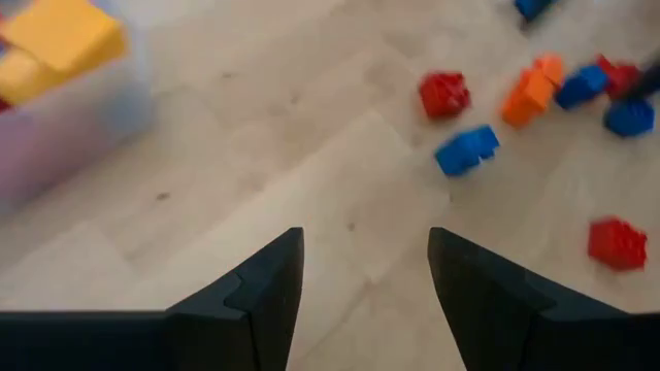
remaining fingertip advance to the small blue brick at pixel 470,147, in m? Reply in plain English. Ignoring sideways offset, the small blue brick at pixel 470,147 is ahead of the fingertips along the tool axis by 0.133 m.
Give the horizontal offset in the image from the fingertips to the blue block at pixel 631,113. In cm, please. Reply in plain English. In the left-right direction, the blue block at pixel 631,113 is displaced from the claw by 27.3 cm right.
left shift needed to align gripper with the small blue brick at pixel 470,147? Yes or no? No.
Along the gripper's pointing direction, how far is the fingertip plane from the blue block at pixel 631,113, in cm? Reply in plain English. Moving straight along its axis, the tool tip reaches the level of the blue block at pixel 631,113 after 22.4 cm.
